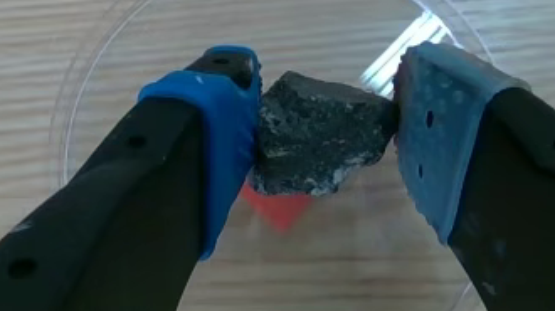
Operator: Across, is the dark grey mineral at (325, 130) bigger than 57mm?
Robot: Nope
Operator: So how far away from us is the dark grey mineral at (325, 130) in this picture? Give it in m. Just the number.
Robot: 0.14
